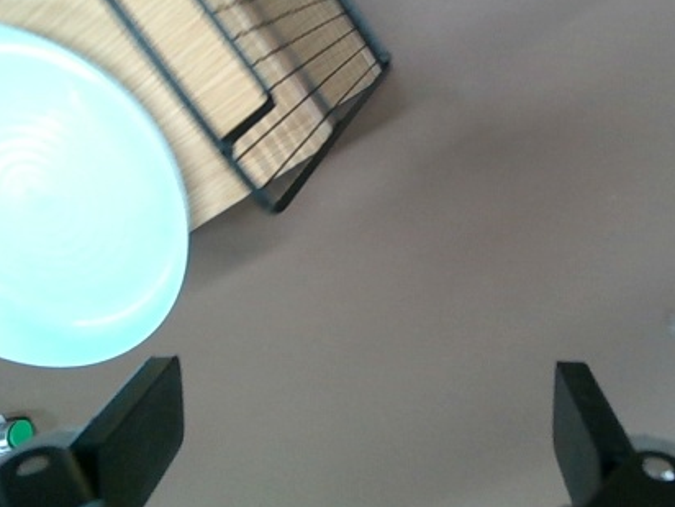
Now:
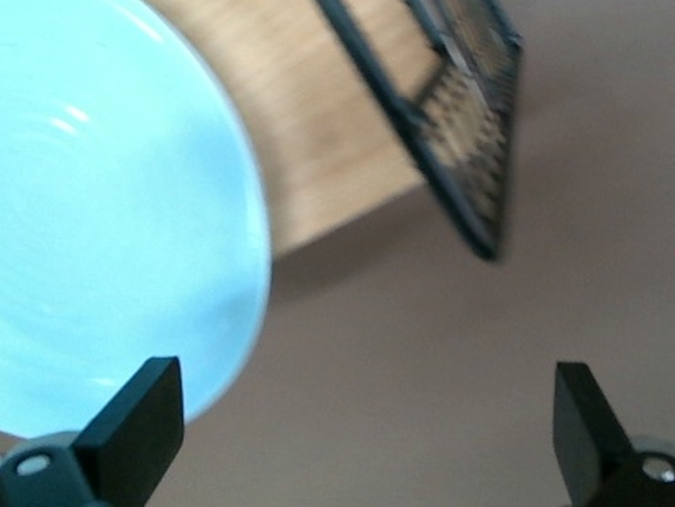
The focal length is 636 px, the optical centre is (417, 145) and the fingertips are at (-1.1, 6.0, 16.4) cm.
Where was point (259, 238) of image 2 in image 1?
[182, 215]
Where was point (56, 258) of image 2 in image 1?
[47, 238]
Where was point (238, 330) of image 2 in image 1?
[173, 280]
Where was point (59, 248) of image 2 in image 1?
[48, 231]
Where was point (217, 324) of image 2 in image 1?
[159, 277]
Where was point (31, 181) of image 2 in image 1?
[23, 187]
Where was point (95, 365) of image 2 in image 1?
[84, 311]
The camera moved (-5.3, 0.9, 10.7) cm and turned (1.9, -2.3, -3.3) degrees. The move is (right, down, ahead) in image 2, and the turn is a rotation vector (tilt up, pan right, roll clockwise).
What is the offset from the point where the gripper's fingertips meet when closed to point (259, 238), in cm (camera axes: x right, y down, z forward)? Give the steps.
Same point in image 1: (182, 215)
Lens distortion: small
Corrected for the turn = (182, 215) rotated by (-1.9, 2.3, 3.3) degrees = (206, 222)
Parallax in x = 206 − 259 = -53 px
Pixels from centre = 206 − 417 = -211 px
Depth = (focal length × move right − pixels from centre × move ahead) / parallax = (636 × (-5.3) − (-211) × 10.7) / (-53) = (-3370.8 − (-2257.7)) / (-53) = -1113.1 / (-53) = 21.0 cm
Right of the camera = (x − centre x) × depth / focal length = (259 − 417) × 21.0 / 636 = -5.2 cm
Down from the camera = (y − centre y) × depth / focal length = (238 − 145) × 21.0 / 636 = 3.1 cm
Offset = (right, down, depth) − fingertips = (-5.2, 3.1, 21.0) − (-1.1, 6.0, 16.4) = (-4.1, -2.9, 4.6) cm
Between the fingers? no
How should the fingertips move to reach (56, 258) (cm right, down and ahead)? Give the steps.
Same point in image 1: (47, 238)
Lens distortion: small, but the parallax is too slight for a reliable depth
Depth by eye ≈ 23.3 cm
Right of the camera = (x − centre x) × depth / focal length = (56 − 417) × 23.3 / 636 = -13.2 cm
Down from the camera = (y − centre y) × depth / focal length = (258 − 145) × 23.3 / 636 = 4.1 cm
Offset = (right, down, depth) − fingertips = (-13.2, 4.1, 23.3) − (-1.1, 6.0, 16.4) = (-12.1, -1.9, 6.9) cm
Between the fingers? no
